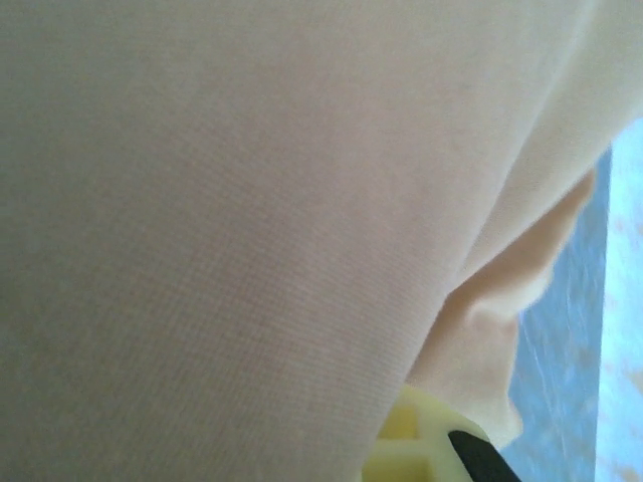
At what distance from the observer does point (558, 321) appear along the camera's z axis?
0.244m

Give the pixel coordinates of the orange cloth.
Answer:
(251, 221)

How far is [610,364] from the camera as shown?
317mm

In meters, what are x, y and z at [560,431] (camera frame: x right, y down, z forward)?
(0.184, 0.143, 0.296)

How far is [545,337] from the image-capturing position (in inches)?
9.31

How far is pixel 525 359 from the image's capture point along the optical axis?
0.228 metres

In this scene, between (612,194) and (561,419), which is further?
(561,419)

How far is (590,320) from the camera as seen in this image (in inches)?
10.96

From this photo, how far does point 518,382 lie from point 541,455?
9.9 cm

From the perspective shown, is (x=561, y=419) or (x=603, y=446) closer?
(x=561, y=419)

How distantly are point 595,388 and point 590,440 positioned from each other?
0.063 m

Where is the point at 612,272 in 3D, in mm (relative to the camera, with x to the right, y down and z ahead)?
(208, 22, 275)

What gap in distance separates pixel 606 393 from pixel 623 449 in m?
0.075

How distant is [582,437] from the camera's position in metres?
0.334

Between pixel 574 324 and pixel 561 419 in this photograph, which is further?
pixel 561 419

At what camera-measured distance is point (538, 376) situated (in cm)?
24.5

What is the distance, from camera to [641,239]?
0.256m
